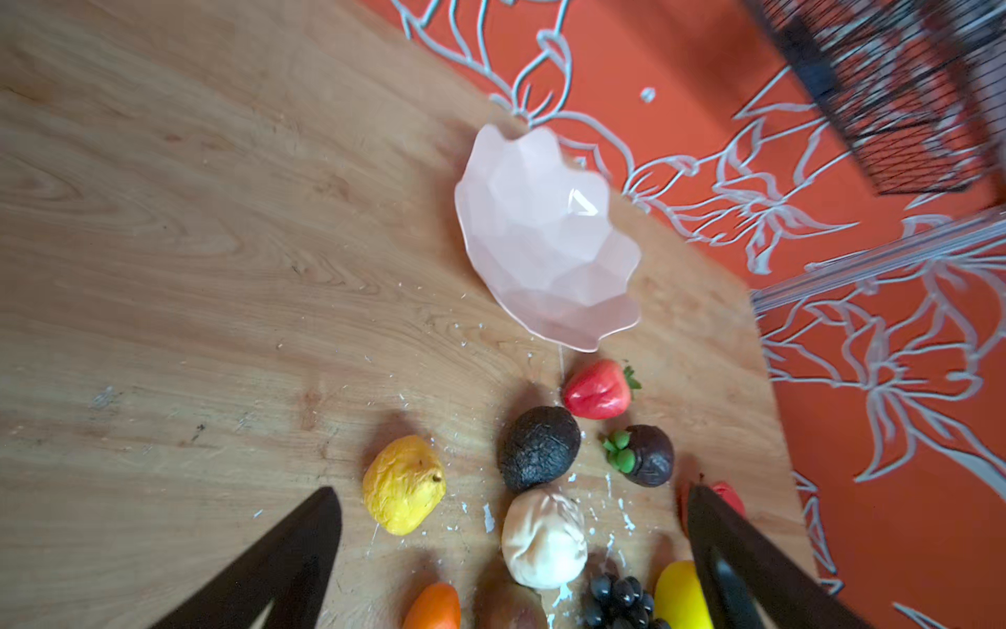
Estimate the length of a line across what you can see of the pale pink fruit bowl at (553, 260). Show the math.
Physical span ≈ 25.3 cm
Edges: (479, 133), (612, 333)
Span in pixels = √((612 − 479)² + (333 − 133)²) = 240 px
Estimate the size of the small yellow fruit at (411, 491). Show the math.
Physical span ≈ 5.0 cm
Edges: (375, 458), (432, 510)
Span in pixels = √((432 − 375)² + (510 − 458)²) = 77 px
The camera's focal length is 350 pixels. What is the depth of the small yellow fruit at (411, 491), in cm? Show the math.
Distance from the camera = focal length × physical span / span in pixels = 350 × 5.0 / 77 = 22.7 cm
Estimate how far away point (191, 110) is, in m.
0.273
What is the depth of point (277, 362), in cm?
25.0
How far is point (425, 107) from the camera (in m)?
0.418
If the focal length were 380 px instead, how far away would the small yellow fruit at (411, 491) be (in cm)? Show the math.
Distance from the camera = focal length × physical span / span in pixels = 380 × 5.0 / 77 = 24.7 cm
